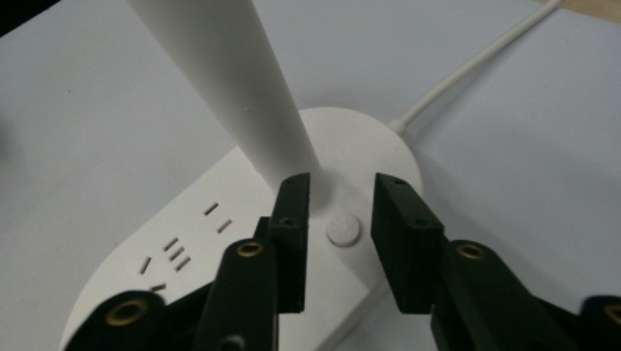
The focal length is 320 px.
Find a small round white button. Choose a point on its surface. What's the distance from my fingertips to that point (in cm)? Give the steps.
Where the fingertips would meet: at (335, 193), depth ≈ 11.2 cm
Small round white button: at (343, 228), depth ≈ 12.9 cm
Forward = object depth - fingertip depth = 12.9 - 11.2 = 1.7 cm
Right of the fingertips ≈ 0.5 cm
Down from the fingertips ≈ 1.5 cm
Total distance = √(forward² + right² + down²) = √(1.7² + 0.5² + 1.5²) = 2.3 cm
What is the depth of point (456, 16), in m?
0.216
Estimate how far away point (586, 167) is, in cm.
14.8
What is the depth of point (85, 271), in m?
0.190
